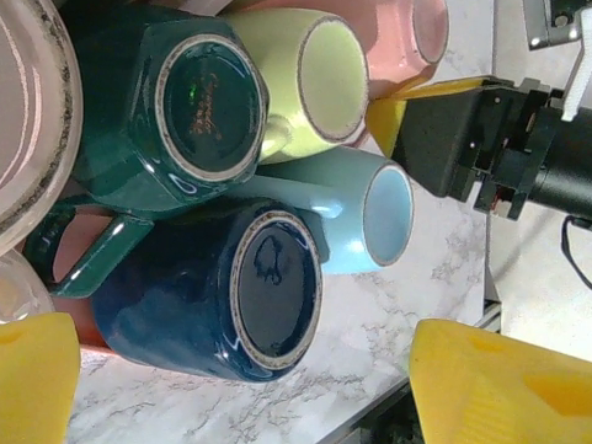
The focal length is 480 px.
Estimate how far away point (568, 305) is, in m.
0.692
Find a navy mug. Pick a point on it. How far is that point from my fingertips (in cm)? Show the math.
Where the fingertips would meet: pixel (245, 341), depth ≈ 9.5 cm
Navy mug: pixel (206, 304), depth ≈ 19.3 cm
Forward = object depth - fingertip depth = 19.3 - 9.5 = 9.8 cm
Right of the fingertips ≈ -1.5 cm
Down from the fingertips ≈ 1.6 cm
Distance = sqrt(forward^2 + right^2 + down^2) = sqrt(9.8^2 + (-1.5)^2 + 1.6^2) = 10.0 cm
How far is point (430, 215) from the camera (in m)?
0.547
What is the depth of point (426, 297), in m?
0.552
